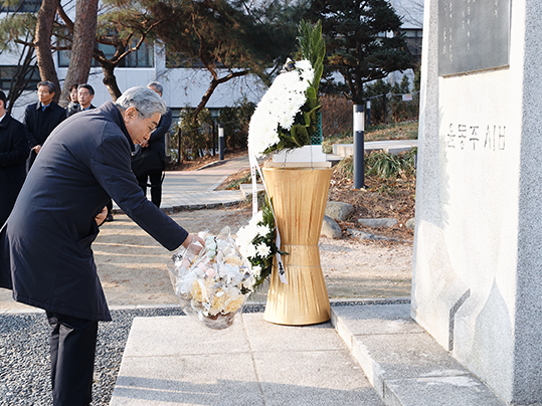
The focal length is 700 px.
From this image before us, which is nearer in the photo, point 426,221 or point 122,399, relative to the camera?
point 122,399

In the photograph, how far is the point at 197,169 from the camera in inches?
762

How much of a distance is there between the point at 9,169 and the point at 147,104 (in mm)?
4821

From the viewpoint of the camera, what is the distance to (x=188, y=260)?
347 centimetres

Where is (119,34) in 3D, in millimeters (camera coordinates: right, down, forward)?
(-4236, -4708, 19570)

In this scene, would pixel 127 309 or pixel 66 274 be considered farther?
pixel 127 309

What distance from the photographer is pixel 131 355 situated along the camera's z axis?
13.5 ft

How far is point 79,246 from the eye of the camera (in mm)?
3287

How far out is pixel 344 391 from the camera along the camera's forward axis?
3563mm

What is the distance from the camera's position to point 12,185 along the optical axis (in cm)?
755

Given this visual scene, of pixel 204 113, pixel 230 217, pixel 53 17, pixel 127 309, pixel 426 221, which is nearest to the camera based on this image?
pixel 426 221

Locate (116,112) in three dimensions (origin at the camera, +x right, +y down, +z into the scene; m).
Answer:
(-0.73, -0.43, 3.32)

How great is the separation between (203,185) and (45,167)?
37.5ft

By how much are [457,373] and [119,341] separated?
2.33 m

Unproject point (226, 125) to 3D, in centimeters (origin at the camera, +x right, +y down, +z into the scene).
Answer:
(-146, -258, 2318)

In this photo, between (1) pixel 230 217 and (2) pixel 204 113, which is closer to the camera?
(1) pixel 230 217

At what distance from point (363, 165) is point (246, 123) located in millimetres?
12459

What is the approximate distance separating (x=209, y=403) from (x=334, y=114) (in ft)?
65.3

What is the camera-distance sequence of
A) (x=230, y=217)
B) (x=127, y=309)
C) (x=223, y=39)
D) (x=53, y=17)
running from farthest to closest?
(x=223, y=39), (x=53, y=17), (x=230, y=217), (x=127, y=309)

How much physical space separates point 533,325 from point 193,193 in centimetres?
1030

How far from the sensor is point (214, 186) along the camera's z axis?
14.3 m

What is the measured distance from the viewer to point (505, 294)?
10.4 ft

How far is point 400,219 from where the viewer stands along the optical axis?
9152 millimetres
